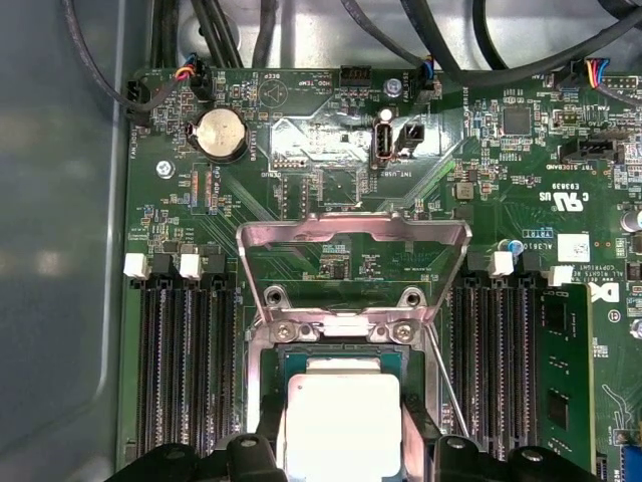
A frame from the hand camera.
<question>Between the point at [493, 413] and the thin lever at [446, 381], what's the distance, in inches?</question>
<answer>0.8 in.</answer>
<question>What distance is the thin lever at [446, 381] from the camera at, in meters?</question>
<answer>0.156 m.</answer>
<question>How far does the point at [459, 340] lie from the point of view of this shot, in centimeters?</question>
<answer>15.7 cm.</answer>
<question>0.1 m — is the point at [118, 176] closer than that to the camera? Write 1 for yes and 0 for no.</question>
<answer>0</answer>
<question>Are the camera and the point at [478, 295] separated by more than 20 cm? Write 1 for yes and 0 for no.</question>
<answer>0</answer>
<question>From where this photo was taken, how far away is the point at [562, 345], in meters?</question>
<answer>0.140 m.</answer>
